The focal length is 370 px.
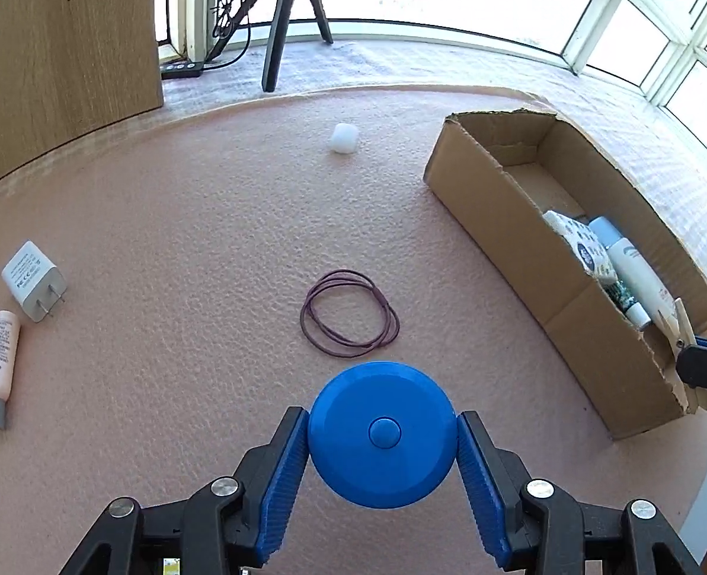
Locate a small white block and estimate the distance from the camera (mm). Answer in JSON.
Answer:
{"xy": [344, 139], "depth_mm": 289}

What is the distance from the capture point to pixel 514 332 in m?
0.221

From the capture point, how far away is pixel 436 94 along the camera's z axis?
396 mm

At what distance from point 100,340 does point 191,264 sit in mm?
74

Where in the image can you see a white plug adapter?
[34,281]

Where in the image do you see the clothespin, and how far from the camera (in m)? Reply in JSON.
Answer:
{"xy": [686, 326], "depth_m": 0.121}

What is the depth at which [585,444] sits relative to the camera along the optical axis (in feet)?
0.600

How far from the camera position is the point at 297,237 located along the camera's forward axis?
0.771ft

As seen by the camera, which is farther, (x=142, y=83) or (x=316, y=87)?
(x=316, y=87)

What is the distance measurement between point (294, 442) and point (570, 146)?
363 millimetres

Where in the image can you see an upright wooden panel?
(37, 35)

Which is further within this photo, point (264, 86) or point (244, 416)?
point (264, 86)

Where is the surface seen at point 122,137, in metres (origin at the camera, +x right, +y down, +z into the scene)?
(-0.223, -0.147, 0.278)

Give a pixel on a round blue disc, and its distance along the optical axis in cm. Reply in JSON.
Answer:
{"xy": [384, 435], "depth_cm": 10.6}

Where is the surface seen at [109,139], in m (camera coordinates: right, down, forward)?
(-0.240, -0.149, 0.277)

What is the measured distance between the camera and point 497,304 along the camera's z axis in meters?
0.231

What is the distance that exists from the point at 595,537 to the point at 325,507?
0.128 meters

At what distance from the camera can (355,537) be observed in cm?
14.3

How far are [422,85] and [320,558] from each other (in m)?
0.472

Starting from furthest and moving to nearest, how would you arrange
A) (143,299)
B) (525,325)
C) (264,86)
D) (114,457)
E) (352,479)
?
(264,86) → (525,325) → (143,299) → (114,457) → (352,479)

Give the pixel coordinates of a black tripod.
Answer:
(286,5)

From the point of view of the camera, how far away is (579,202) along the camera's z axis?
31.3 cm

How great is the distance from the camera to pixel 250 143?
0.285m
